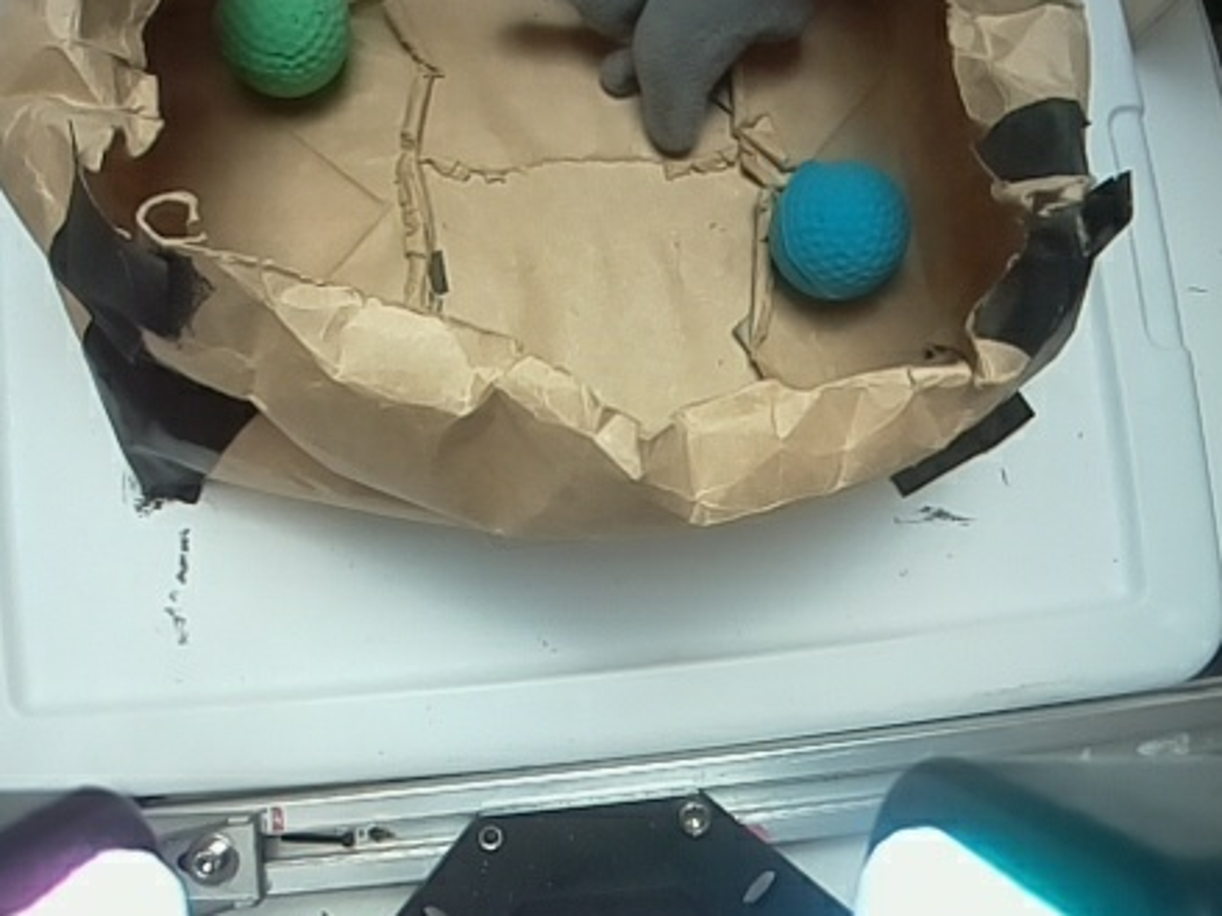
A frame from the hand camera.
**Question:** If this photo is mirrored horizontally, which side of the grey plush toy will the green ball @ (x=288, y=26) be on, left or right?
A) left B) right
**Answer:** B

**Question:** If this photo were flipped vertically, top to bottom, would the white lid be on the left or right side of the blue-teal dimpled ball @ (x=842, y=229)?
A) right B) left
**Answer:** B

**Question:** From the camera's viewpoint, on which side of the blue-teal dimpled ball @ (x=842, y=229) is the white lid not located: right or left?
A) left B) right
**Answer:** B

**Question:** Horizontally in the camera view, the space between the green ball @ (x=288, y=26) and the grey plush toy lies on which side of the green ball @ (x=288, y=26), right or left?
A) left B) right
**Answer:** B

